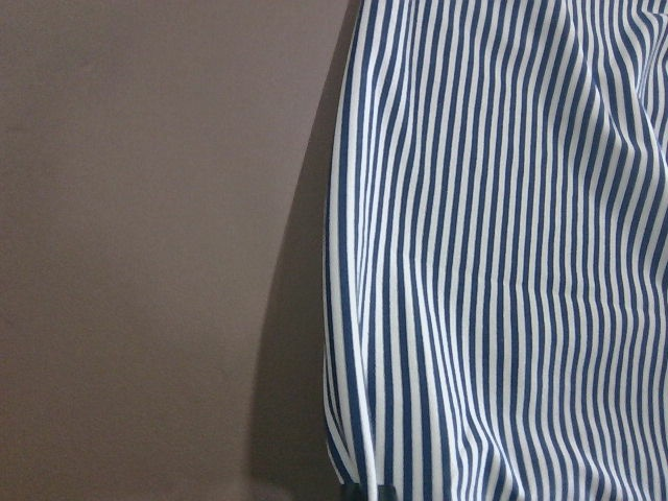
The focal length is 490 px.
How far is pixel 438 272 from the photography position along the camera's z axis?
0.201 m

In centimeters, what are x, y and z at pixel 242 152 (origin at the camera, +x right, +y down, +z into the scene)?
(-3.6, -3.9, 19.0)

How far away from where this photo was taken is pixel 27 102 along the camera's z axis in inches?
6.71

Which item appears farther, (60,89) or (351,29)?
(351,29)

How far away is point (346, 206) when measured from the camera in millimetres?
185

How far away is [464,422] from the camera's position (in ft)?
0.615

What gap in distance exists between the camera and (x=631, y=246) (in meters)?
0.230

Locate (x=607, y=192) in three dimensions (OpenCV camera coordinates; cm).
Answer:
(13.0, -2.9, 23.1)

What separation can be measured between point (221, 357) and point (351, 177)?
0.274ft

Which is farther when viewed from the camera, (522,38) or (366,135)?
(522,38)

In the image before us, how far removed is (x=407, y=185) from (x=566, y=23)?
0.121 m

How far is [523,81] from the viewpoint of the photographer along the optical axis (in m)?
0.232

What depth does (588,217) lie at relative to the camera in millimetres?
228

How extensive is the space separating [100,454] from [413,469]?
105mm

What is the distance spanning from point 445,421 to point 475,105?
0.139 m

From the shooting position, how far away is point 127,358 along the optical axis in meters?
0.165

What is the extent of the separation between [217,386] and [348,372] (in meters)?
0.048

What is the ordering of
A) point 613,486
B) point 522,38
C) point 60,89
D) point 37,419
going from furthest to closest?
point 522,38 > point 613,486 > point 60,89 > point 37,419

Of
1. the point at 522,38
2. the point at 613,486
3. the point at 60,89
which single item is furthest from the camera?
the point at 522,38

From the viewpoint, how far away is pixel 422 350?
0.183 m

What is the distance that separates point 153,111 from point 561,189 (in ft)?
0.595

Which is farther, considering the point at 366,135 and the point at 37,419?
the point at 366,135

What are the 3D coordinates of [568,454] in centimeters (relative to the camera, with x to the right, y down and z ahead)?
(9.7, 8.3, 20.0)
